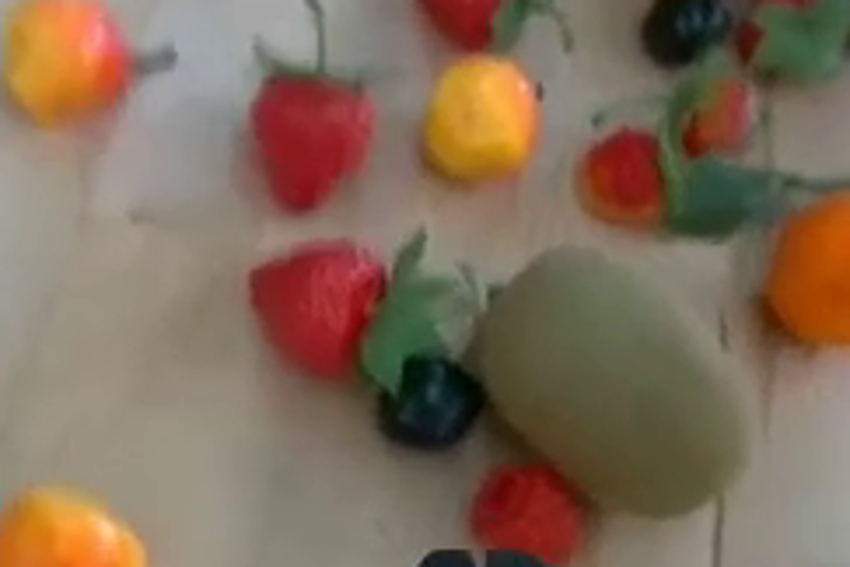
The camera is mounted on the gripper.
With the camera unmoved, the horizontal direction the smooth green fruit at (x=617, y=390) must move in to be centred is left.
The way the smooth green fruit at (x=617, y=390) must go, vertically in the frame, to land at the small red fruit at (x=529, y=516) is down.
